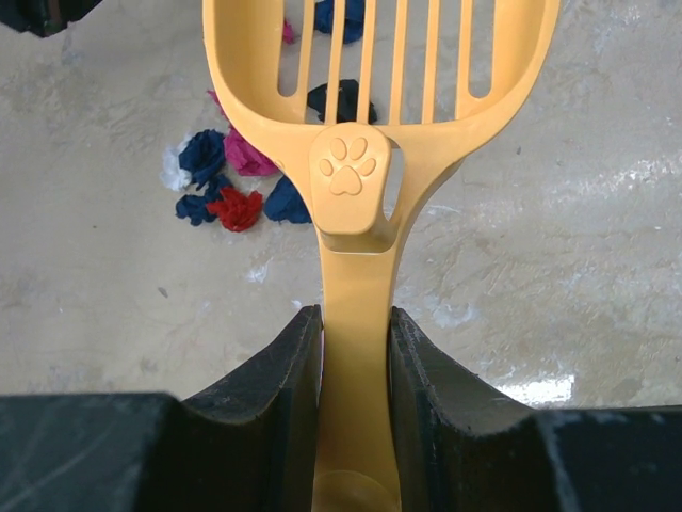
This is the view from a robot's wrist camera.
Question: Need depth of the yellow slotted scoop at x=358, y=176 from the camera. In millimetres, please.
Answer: 100 mm

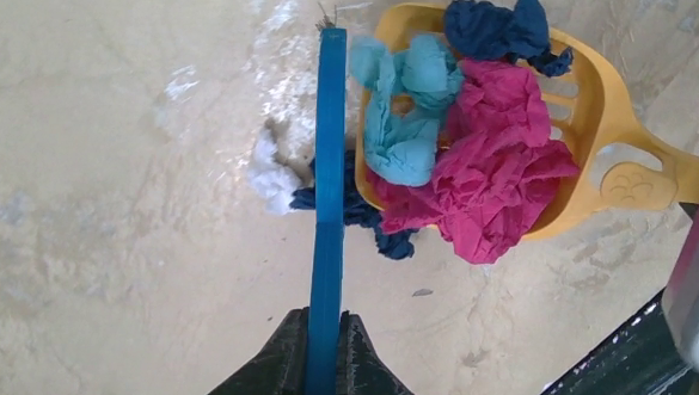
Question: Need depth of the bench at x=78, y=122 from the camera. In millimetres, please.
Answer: 317 mm

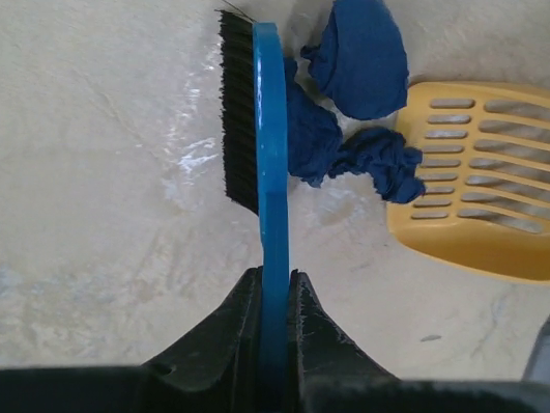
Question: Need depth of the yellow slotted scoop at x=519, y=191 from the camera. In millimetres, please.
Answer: 237 mm

